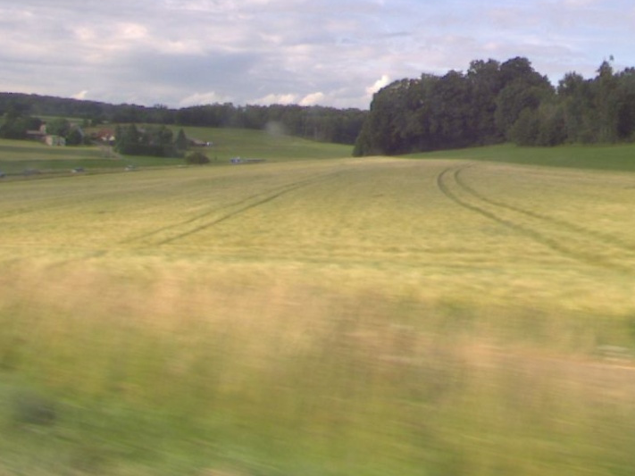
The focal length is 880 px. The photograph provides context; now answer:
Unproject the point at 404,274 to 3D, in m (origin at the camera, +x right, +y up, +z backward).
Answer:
(1.77, -0.70, -17.64)

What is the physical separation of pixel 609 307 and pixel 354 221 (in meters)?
27.3

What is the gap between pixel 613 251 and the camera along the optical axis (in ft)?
71.0

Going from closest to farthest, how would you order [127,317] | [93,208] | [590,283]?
[127,317] < [590,283] < [93,208]

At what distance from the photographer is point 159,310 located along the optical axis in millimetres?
7932

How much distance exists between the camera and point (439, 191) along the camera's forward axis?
207 feet

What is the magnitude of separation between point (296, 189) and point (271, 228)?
3776 centimetres

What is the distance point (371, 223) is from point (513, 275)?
69.6 ft

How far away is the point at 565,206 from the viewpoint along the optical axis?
130 feet

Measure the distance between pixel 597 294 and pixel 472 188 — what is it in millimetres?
52507

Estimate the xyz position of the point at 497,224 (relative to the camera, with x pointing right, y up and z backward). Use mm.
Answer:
(6753, 427, -32437)

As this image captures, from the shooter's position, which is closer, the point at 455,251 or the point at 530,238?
the point at 455,251

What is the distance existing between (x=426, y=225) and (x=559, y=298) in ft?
68.9

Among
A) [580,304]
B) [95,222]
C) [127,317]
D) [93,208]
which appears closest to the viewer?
[127,317]

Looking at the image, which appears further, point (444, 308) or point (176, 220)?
point (176, 220)

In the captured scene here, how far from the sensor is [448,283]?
15.4m

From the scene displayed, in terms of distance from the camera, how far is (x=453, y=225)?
34110 millimetres

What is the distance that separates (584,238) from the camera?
82.8 feet

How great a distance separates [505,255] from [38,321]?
15.6 metres

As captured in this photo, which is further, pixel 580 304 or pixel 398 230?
pixel 398 230

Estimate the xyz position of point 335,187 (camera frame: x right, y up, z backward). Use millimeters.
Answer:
(1837, 4274, -77623)

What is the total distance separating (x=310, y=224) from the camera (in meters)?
38.2

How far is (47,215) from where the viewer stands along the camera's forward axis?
54724 millimetres
